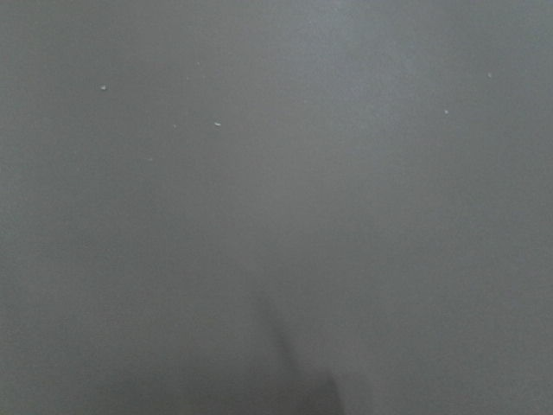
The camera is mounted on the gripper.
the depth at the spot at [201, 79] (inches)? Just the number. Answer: 8.0
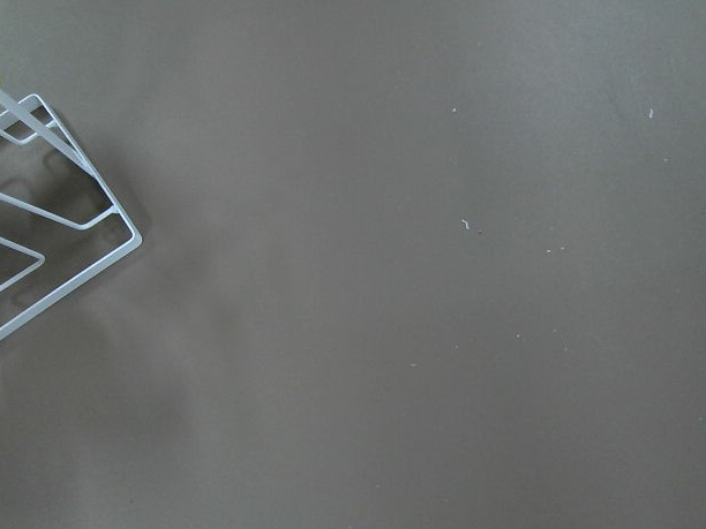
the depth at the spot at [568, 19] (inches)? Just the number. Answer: 16.4
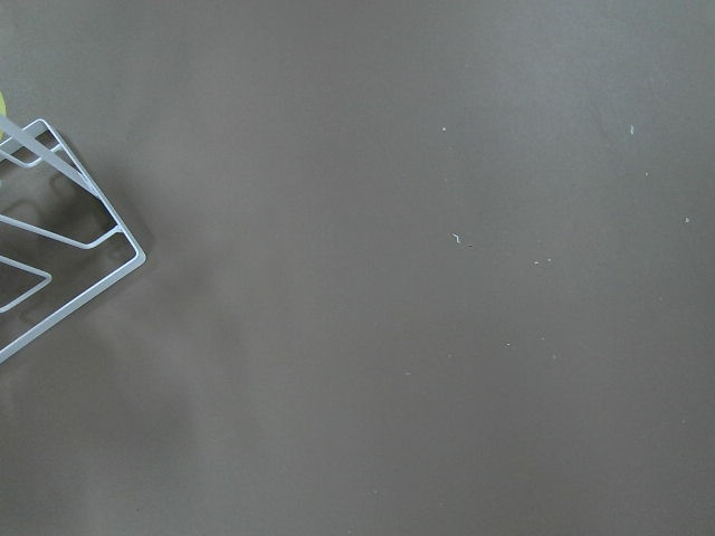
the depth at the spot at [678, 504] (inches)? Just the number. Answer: 13.9
